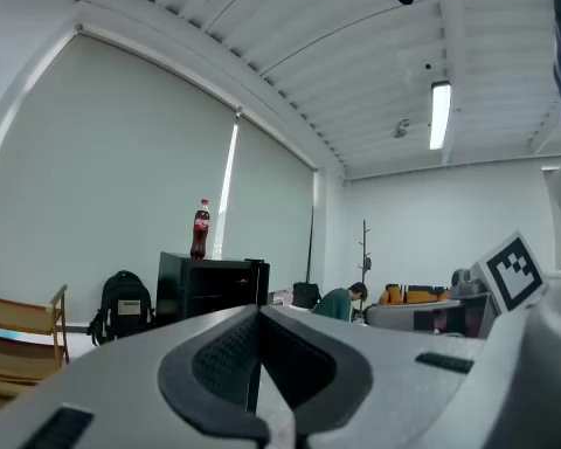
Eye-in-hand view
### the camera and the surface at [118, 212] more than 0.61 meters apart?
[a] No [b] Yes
b

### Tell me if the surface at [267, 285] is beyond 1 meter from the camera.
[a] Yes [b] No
b

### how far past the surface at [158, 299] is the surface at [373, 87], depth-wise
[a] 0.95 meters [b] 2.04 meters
a

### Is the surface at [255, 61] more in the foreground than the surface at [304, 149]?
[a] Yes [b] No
a

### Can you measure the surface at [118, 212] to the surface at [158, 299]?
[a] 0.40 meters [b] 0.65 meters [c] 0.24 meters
b

